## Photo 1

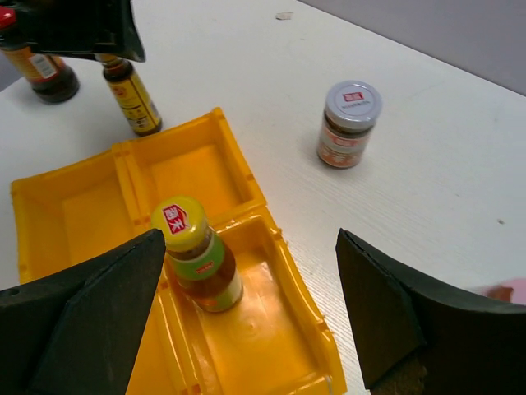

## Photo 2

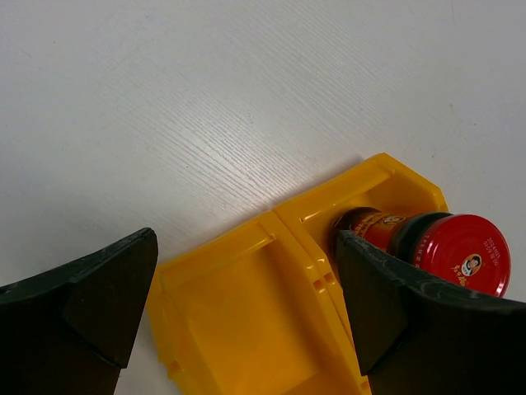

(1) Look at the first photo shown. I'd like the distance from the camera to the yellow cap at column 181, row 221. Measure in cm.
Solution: 18.9 cm
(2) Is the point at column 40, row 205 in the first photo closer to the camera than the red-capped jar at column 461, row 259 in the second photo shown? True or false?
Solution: false
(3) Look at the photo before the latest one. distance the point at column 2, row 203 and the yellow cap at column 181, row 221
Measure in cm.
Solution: 37.4 cm
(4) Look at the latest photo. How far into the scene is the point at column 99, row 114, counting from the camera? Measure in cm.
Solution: 26.6 cm
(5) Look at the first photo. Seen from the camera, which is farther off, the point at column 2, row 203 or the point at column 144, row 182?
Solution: the point at column 2, row 203
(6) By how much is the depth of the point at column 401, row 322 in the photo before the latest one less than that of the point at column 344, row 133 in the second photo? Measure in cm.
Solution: 24.3 cm
